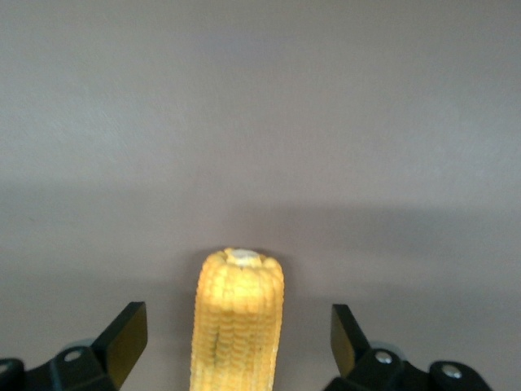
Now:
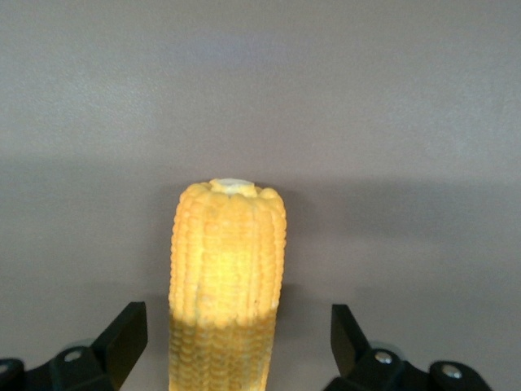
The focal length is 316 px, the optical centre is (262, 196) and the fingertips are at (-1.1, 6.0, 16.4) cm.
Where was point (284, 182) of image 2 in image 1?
[283, 249]
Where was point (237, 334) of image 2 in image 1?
[246, 375]
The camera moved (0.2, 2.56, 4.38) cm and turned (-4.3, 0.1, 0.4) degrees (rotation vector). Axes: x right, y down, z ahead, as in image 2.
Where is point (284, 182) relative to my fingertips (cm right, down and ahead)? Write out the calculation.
Same point in image 1: (283, 249)
Lens distortion: small
With the camera's turn undone = (283, 249) rotated by (4.3, -0.1, -0.4) degrees = (283, 225)
Parallax in y = 225 - 182 = 43 px
Pixels from centre = 225 - 196 = 29 px
Depth = (focal length * move down - pixels from centre * move ahead) / parallax = (316 * 2.56 - 29 * 4.38) / 43 = (808.96 - 127.02) / 43 = 681.94 / 43 = 15.9 cm
Right of the camera = (x - centre x) * depth / focal length = (284 - 262) * 15.9 / 316 = 1.1 cm
Down from the camera = (y - centre y) * depth / focal length = (182 - 196) * 15.9 / 316 = -0.7 cm
From the fingertips = (right, down, depth) - fingertips = (1.1, -0.7, 15.9) - (-1.1, 6.0, 16.4) = (2.2, -6.7, -0.5) cm
Is that point where the fingertips would close? no
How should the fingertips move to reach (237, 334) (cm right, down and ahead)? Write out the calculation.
Same point in image 1: (246, 375)
Lens distortion: small, but there's too little parallax to triangulate reliably
Depth by eye ≈ 12.9 cm
Right of the camera = (x - centre x) * depth / focal length = (237 - 262) * 12.9 / 316 = -1.0 cm
Down from the camera = (y - centre y) * depth / focal length = (334 - 196) * 12.9 / 316 = 5.6 cm
From the fingertips = (right, down, depth) - fingertips = (-1.0, 5.6, 12.9) - (-1.1, 6.0, 16.4) = (0.1, -0.4, -3.5) cm
Is that point where the fingertips would close? maybe
